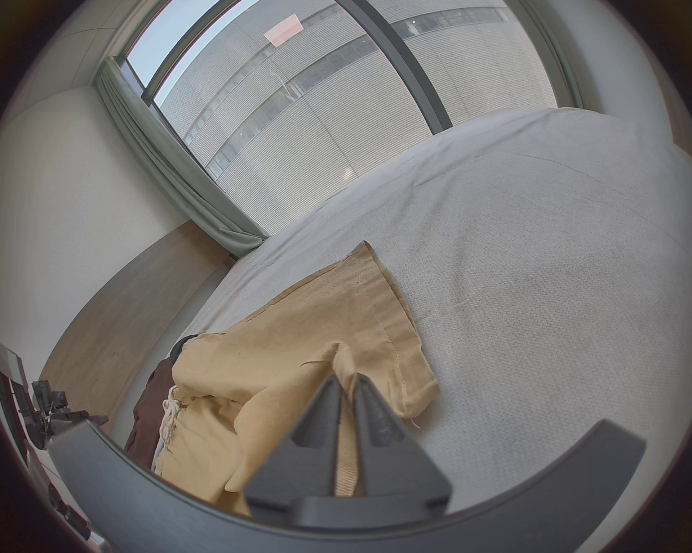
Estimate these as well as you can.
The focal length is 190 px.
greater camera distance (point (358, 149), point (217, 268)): point (217, 268)
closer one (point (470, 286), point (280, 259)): point (470, 286)
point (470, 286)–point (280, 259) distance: 51.9 centimetres
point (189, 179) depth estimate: 86.9 centimetres
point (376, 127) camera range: 86.1 centimetres
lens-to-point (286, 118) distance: 84.0 centimetres
